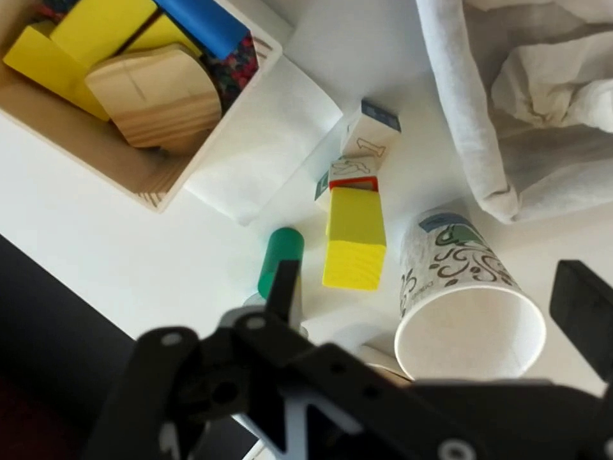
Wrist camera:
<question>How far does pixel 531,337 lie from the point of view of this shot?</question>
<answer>27.7 cm</answer>
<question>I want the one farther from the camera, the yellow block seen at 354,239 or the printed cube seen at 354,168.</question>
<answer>The printed cube</answer>
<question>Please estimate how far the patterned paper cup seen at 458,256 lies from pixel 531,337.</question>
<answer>6.5 cm</answer>
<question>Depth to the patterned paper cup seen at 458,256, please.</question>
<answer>28.4 cm</answer>
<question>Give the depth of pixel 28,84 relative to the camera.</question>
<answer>30.1 cm</answer>
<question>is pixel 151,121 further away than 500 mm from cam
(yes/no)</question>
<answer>No</answer>
